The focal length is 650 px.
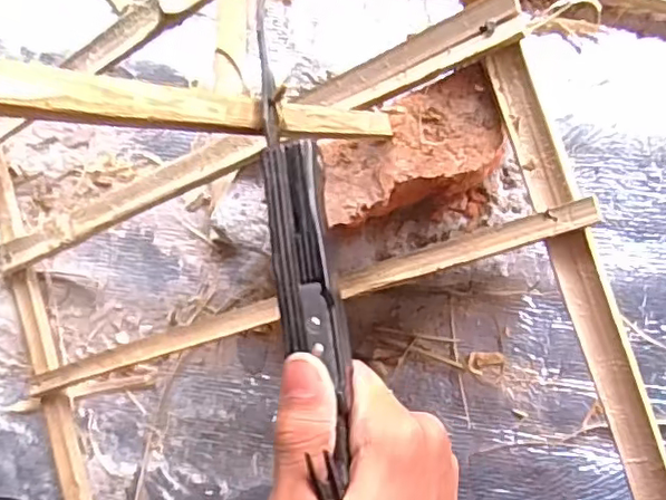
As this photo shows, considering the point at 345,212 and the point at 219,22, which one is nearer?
the point at 345,212

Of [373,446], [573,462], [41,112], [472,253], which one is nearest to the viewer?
[41,112]

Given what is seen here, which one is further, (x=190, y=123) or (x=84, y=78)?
(x=190, y=123)

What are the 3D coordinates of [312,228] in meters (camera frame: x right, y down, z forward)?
(-0.006, -0.008, 0.279)

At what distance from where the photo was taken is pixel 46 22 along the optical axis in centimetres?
67.2

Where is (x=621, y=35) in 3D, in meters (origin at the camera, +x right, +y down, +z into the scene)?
(0.233, -0.172, 0.502)

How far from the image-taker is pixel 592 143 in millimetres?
484

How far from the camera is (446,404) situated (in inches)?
20.31

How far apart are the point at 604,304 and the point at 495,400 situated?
18.1cm

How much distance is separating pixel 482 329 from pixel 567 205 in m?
0.186

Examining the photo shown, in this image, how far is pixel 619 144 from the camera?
478 millimetres

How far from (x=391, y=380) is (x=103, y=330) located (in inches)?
10.52

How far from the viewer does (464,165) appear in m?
0.388

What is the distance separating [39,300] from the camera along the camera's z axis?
2.104 ft

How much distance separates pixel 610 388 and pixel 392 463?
0.558 ft

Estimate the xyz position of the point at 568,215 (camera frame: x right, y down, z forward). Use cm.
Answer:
(13.3, -1.9, 34.9)

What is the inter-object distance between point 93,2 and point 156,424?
1.287 feet

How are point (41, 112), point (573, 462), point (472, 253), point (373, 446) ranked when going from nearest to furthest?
point (41, 112)
point (373, 446)
point (472, 253)
point (573, 462)

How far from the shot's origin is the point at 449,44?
14.99 inches

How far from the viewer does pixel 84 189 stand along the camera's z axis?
0.644 meters

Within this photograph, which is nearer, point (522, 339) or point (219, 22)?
point (522, 339)

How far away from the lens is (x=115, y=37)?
545 millimetres

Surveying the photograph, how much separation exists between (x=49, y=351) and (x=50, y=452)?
0.301ft
